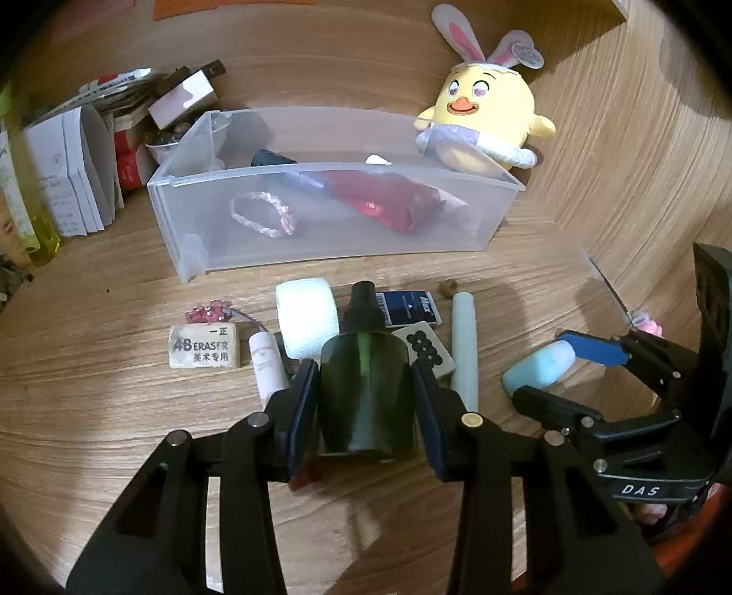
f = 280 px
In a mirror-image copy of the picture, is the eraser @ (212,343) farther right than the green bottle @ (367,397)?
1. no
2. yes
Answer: 2.
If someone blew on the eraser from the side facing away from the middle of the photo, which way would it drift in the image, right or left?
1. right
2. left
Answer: 1.
